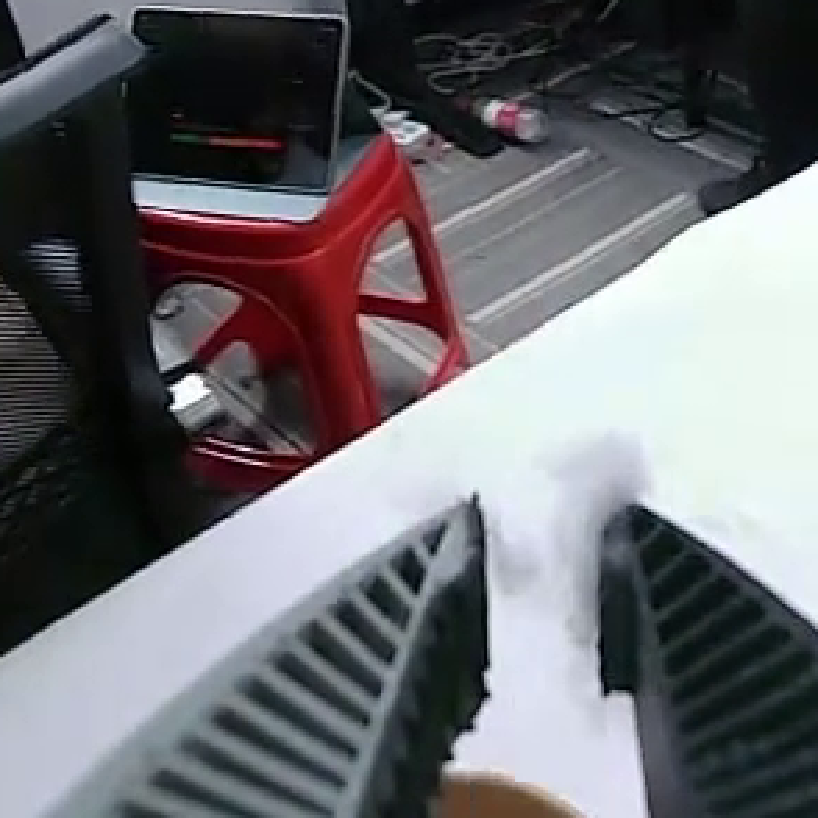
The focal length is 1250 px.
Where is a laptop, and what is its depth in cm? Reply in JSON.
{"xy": [240, 112], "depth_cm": 136.5}
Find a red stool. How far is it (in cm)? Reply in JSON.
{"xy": [296, 276], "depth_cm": 131.5}
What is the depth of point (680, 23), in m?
2.437
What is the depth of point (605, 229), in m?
2.064
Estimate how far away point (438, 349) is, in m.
1.783
